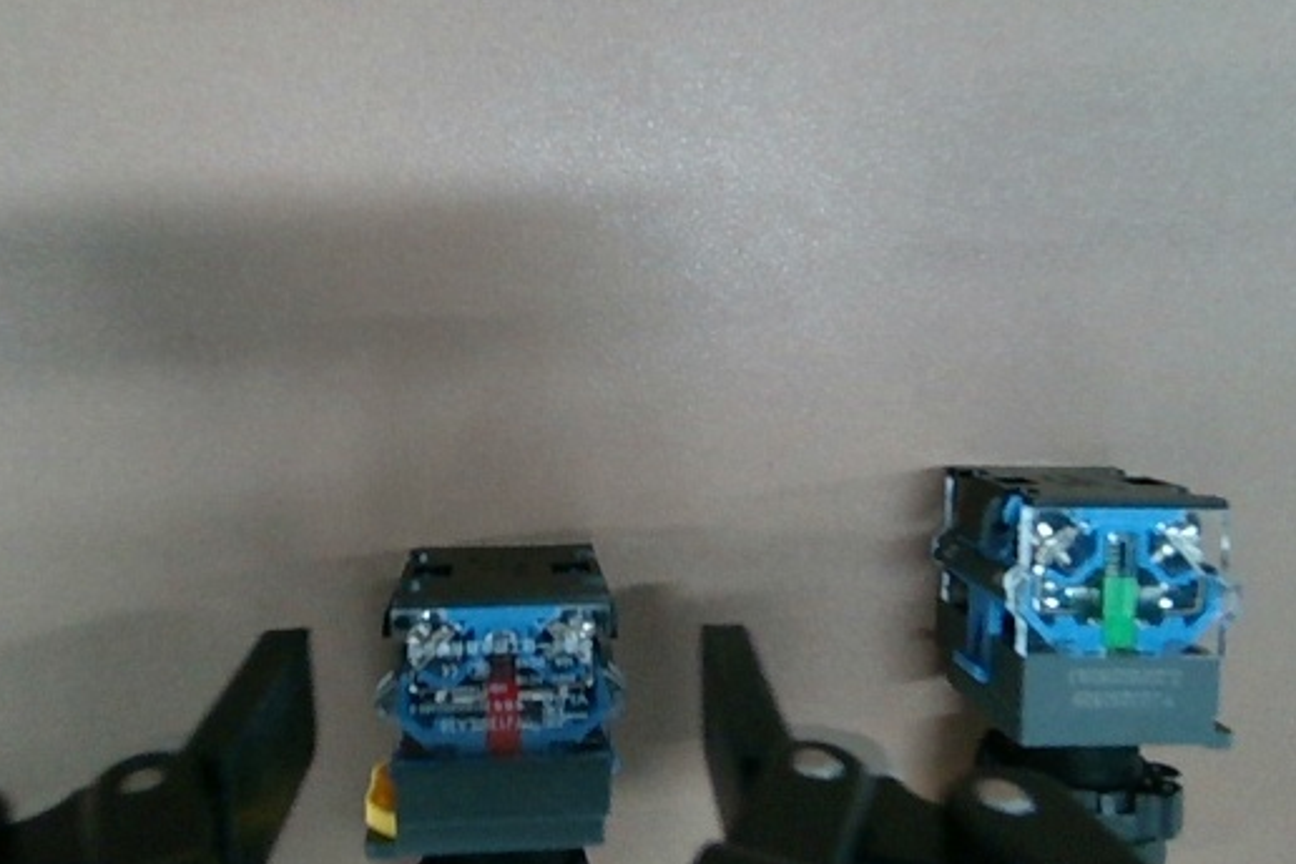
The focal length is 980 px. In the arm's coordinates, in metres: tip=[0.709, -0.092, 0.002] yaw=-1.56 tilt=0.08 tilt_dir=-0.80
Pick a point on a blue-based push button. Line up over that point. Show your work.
Blue-based push button: pixel (501, 671)
Where the gripper would land: (504, 666)
Error right in the picture ≈ -0.001 m
Error up in the picture ≈ 0.008 m
Picture right, in the arm's axes = (cos(yaw), sin(yaw)) = (cos(-1.56), sin(-1.56)) = (0.011, -1.000)
Picture up, in the arm's axes = (-sin(yaw), cos(yaw)) = (1.000, 0.011)
Move = error right × picture right + error up × picture up = -0.001 × (0.011, -1.000) + 0.008 × (1.000, 0.011) = (0.008, 0.001) m
New position = tip + move = (0.709, -0.092) + (0.008, 0.001) = (0.717, -0.091) m
Distance to move = √(0.008² + 0.001²) = 0.008 m
Lined up before moving (within 0.02 m)? 0.008 < 0.02, so yes
